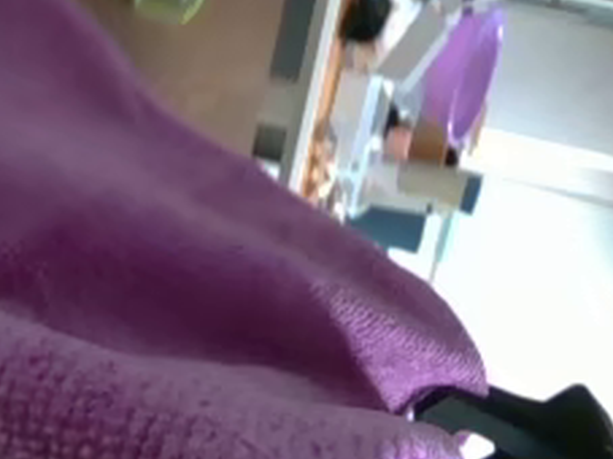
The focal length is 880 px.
Q: Checking: how far is the spot at pixel (487, 66) from my camera right now in metres? Number only.
A: 1.94
Q: Checking: how far is the spot at pixel (220, 6) from my camera right now in metres? Number only.
A: 0.74
Q: Checking: how far is the spot at pixel (573, 198) from my camera right now in metres? Number only.
A: 3.20
Q: Checking: how far is the spot at pixel (274, 114) from my camera right now in metres? Number only.
A: 1.19
Q: Checking: how far is the spot at pixel (217, 117) from my camera right now in metres? Number only.
A: 0.81
Q: Checking: how far is the spot at pixel (317, 136) from my camera right now in metres? Number only.
A: 1.28
